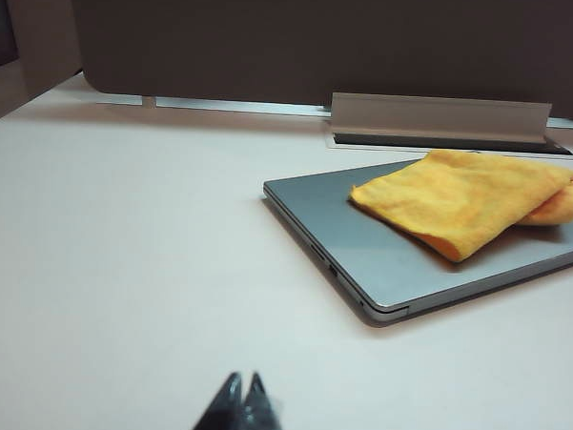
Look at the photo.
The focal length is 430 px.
<question>depth from camera for the laptop near (x=375, y=248)
(in centimeters) Answer in JSON.</question>
<answer>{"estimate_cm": 38.7}</answer>
<question>Which sits further from the lens, the surface at (x=551, y=142) or the surface at (x=473, y=363)? Answer in JSON.</question>
<answer>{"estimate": "surface at (x=551, y=142)"}</answer>
<question>Is the surface at (x=59, y=3) or the surface at (x=278, y=294) the nearer one? Answer in JSON.</question>
<answer>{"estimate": "surface at (x=278, y=294)"}</answer>
<question>please estimate depth for the surface at (x=285, y=257)
(in centimeters) Answer in JSON.</question>
<answer>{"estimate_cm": 40.3}</answer>
<question>Between the surface at (x=326, y=6) and the surface at (x=526, y=361), which is at greater depth? Answer in JSON.</question>
<answer>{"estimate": "surface at (x=326, y=6)"}</answer>
